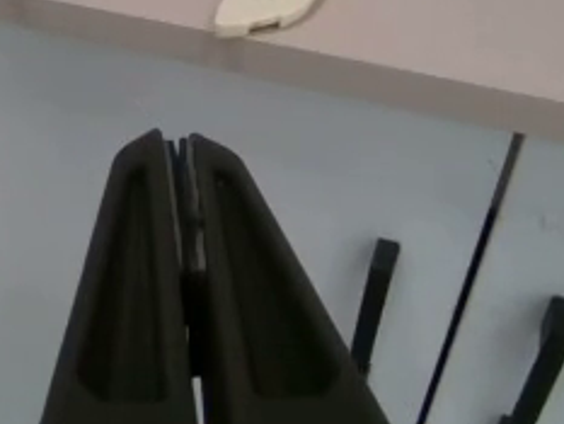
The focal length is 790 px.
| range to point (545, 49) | 422 millimetres |
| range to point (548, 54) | 420 millimetres |
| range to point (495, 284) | 459 millimetres |
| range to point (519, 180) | 419 millimetres |
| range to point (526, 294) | 458 millimetres |
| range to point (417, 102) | 387 millimetres |
